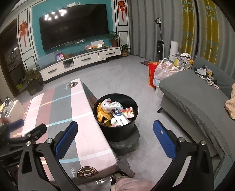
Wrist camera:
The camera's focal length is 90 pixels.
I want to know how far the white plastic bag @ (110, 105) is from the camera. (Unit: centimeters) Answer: About 42.0 cm.
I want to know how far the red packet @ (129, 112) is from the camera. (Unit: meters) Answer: About 0.469 m.
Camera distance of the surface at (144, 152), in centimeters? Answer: About 59.4 cm.
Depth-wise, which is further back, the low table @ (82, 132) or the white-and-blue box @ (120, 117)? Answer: The white-and-blue box.
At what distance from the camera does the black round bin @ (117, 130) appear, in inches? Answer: About 14.2 in.
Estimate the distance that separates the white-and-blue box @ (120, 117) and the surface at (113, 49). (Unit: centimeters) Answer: About 201.2 cm.
